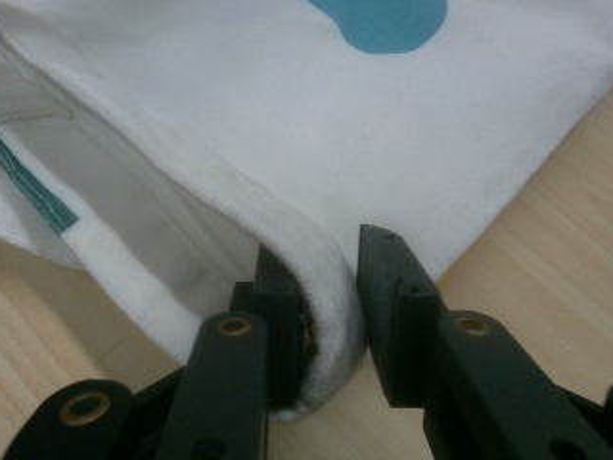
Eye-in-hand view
Query: Depth to pixel (422, 66), please.
Result: 0.193m
Query: Estimate the distance from the camera to pixel (23, 382).
Result: 0.110m
Query: the depth at pixel (45, 330)?
Result: 0.118m
